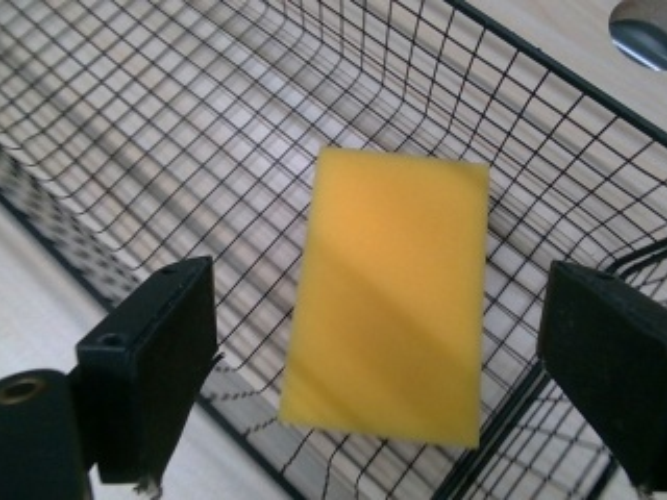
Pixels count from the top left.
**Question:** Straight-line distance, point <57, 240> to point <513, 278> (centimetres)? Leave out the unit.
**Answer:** 18.1

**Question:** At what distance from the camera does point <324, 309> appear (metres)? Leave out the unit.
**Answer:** 0.167

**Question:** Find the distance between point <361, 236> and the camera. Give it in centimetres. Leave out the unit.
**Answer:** 17.5

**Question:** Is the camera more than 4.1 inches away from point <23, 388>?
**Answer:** No.

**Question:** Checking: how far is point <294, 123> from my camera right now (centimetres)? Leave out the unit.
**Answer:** 22.8

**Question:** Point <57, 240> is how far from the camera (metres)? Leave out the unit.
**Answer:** 0.143

